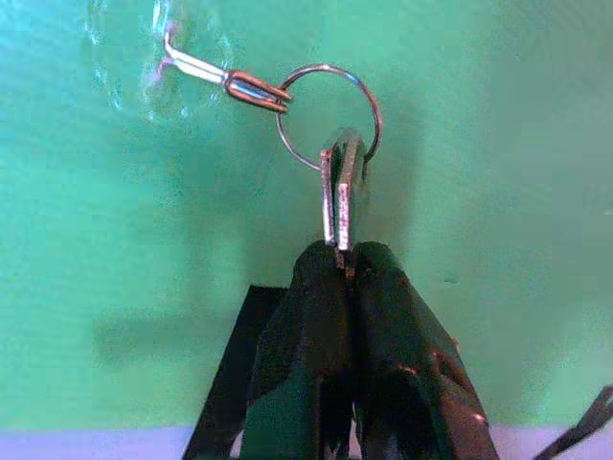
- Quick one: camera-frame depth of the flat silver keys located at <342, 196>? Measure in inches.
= 3.1
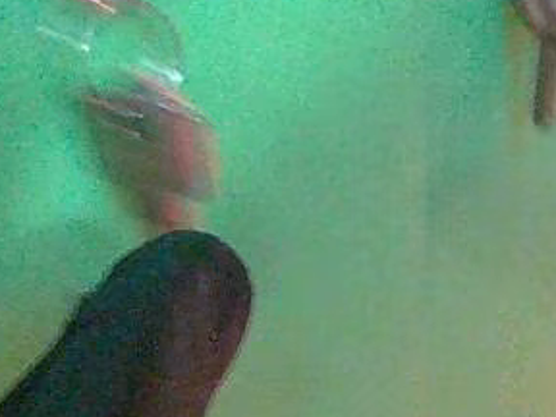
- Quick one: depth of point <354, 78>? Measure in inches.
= 5.9
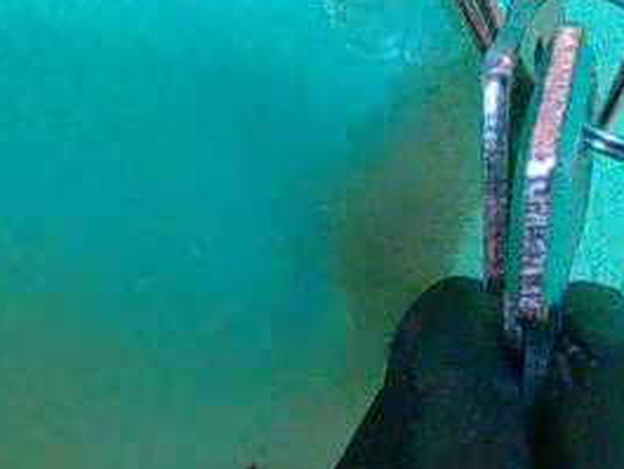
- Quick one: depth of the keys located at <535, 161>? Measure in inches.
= 3.4
